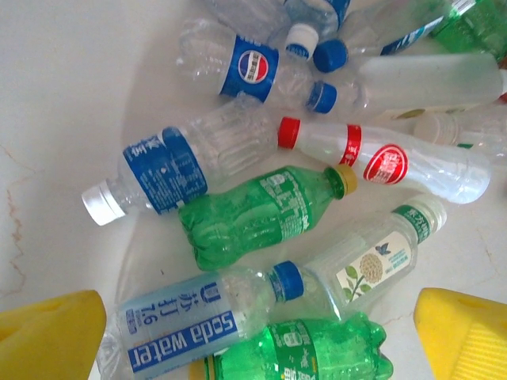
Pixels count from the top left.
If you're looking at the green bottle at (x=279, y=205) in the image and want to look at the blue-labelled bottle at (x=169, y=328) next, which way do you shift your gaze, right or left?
Left.
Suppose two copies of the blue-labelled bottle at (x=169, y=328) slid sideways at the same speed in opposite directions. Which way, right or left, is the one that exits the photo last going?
Right.
